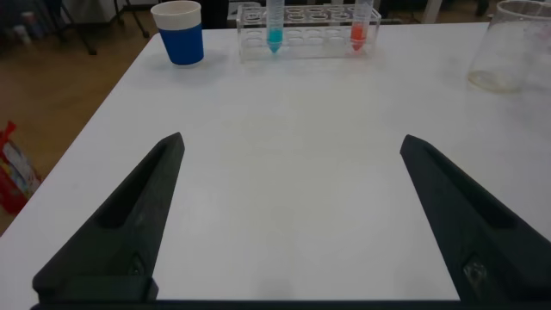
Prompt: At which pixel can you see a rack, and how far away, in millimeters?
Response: 300,39, 531mm

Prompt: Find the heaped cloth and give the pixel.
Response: not found

